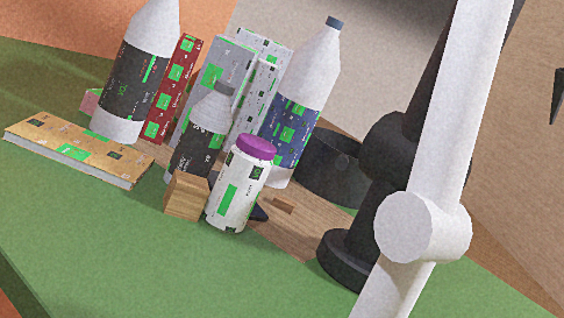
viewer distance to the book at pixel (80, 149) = 33.3 inches
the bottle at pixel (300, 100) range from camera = 40.5 inches
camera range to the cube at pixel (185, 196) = 31.6 inches
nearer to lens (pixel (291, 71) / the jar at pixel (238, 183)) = the jar at pixel (238, 183)
